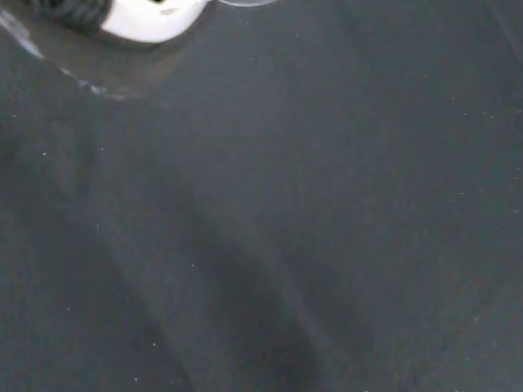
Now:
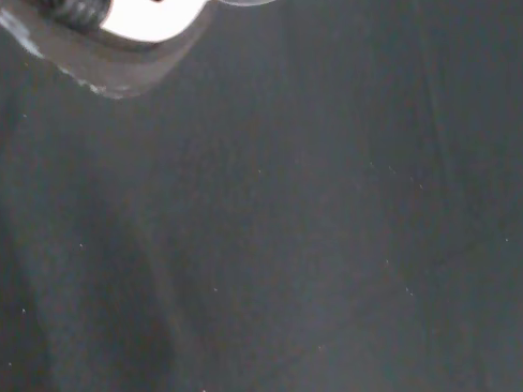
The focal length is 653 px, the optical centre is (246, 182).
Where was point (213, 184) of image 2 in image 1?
[305, 172]
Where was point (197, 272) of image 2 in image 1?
[317, 266]
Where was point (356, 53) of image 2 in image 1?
[408, 6]
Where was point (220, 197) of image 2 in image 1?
[315, 183]
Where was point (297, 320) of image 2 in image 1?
[439, 295]
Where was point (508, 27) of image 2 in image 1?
out of view
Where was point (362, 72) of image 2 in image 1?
[421, 24]
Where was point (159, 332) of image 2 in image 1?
[297, 337]
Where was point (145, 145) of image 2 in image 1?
[223, 148]
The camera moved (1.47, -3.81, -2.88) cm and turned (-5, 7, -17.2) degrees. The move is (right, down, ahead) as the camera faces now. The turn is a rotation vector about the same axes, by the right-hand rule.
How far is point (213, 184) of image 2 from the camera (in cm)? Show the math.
Same point in image 1: (305, 172)
Lens distortion: small
Without the rotation = (305, 172) rotated by (5, -7, 17.2) degrees = (235, 122)
Shift in y = 122 - 184 = -62 px
Pixels from centre = 122 - 182 = -60 px
Depth = (focal length × move down - pixels from centre × move ahead) / shift = (653 × (-3.81) - (-60) × (-2.88)) / (-62) = (-2487.93 - 172.8) / (-62) = -2660.73 / (-62) = 42.9 cm
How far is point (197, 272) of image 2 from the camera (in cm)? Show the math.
Same point in image 1: (317, 266)
Lens distortion: small
Without the rotation = (317, 266) rotated by (5, -7, 17.2) degrees = (219, 214)
Shift in y = 214 - 272 = -58 px
Pixels from centre = 214 - 182 = 32 px
Depth = (focal length × move down - pixels from centre × move ahead) / shift = (653 × (-3.81) - 32 × (-2.88)) / (-58) = (-2487.93 - (-92.16)) / (-58) = -2395.77 / (-58) = 41.3 cm
